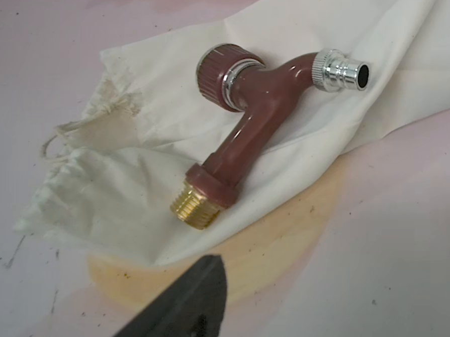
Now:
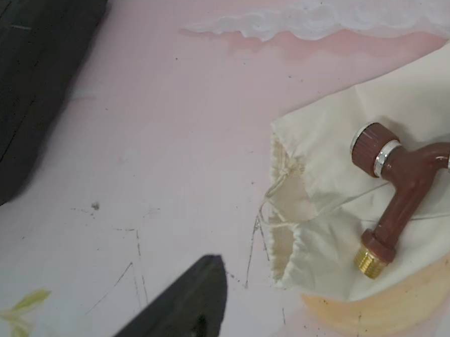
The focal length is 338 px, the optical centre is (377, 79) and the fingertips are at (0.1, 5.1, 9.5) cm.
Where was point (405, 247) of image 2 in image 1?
[252, 187]
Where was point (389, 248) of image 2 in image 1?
[227, 185]
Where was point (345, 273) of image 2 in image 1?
[157, 225]
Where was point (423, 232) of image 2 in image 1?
[277, 163]
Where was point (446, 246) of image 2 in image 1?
[306, 175]
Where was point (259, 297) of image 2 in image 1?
[23, 277]
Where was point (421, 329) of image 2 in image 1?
[262, 297]
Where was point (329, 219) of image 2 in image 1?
[143, 151]
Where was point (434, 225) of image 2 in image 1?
[292, 151]
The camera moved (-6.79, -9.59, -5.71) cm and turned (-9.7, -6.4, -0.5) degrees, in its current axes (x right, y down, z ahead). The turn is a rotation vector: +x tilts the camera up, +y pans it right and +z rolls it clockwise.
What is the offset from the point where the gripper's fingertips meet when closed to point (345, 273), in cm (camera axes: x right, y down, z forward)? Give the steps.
Same point in image 1: (157, 225)
Lens distortion: small
Without the rotation = (157, 225) rotated by (9.7, 6.4, 0.5) degrees = (216, 153)
Parallax in x = 216 - 345 = -129 px
Pixels from centre = 216 - 377 = -161 px
Depth = (focal length * move right - pixels from centre * move ahead) / parallax = (338 * (-6.79) - (-161) * (-5.71)) / (-129) = (-2295.02 - 919.31) / (-129) = -3214.33 / (-129) = 24.9 cm
Right of the camera ~ -2.3 cm
Down from the camera ~ 13.3 cm
From the fingertips = (right, down, depth) - fingertips = (-2.3, 13.3, 24.9) - (0.1, 5.1, 9.5) = (-2.4, 8.2, 15.4) cm
Between the fingers? no
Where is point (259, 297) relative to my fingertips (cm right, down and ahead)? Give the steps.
Same point in image 1: (23, 277)
Lens distortion: small
Without the rotation = (23, 277) rotated by (9.7, 6.4, 0.5) degrees = (114, 190)
Parallax in x = 114 - 259 = -145 px
Pixels from centre = 114 - 377 = -263 px
Depth = (focal length * move right - pixels from centre * move ahead) / parallax = (338 * (-6.79) - (-263) * (-5.71)) / (-145) = (-2295.02 - 1501.73) / (-145) = -3796.75 / (-145) = 26.2 cm
Right of the camera ~ -9.1 cm
Down from the camera ~ 15.8 cm
From the fingertips = (right, down, depth) - fingertips = (-9.1, 15.8, 26.2) - (0.1, 5.1, 9.5) = (-9.2, 10.7, 16.7) cm
Between the fingers? no
